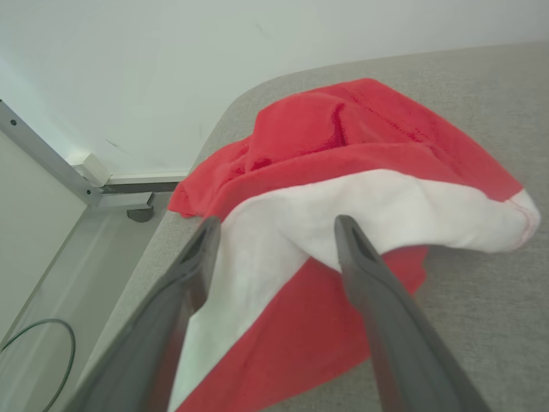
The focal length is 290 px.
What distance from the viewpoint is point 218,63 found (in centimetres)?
49.8

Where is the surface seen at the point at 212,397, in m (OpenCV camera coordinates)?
(-0.027, 0.082, 0.116)

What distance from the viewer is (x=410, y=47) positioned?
0.419 metres

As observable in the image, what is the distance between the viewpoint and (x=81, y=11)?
0.477 metres

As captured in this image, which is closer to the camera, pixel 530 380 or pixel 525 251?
pixel 530 380

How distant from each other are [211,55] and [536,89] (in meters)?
0.449

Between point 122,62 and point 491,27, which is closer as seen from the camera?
point 491,27

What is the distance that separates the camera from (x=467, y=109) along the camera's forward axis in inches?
9.50

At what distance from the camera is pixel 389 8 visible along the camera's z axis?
392 mm

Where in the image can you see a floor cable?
[72, 347]

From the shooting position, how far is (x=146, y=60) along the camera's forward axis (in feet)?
1.702

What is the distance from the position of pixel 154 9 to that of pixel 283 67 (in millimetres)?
225

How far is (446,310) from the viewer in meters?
0.143

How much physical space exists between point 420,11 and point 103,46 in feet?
1.737

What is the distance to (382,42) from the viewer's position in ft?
1.388

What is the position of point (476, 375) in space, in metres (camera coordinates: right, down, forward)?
(0.093, 0.078, 0.123)

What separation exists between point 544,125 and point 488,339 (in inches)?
7.04

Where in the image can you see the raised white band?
(397,216)

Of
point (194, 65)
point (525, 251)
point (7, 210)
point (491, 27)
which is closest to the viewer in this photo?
point (525, 251)
